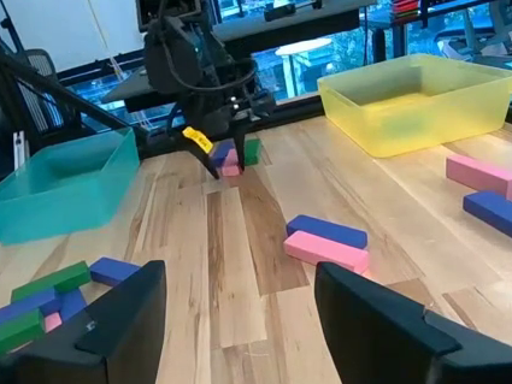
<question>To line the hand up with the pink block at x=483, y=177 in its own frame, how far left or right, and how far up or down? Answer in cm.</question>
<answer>right 24.9; down 4.7</answer>
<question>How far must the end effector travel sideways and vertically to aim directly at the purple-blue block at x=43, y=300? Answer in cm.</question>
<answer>left 16.6; down 14.5</answer>
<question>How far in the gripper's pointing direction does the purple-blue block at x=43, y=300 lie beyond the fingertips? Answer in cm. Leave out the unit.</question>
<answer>20.5</answer>
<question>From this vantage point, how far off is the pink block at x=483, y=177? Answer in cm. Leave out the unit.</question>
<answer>37.6</answer>
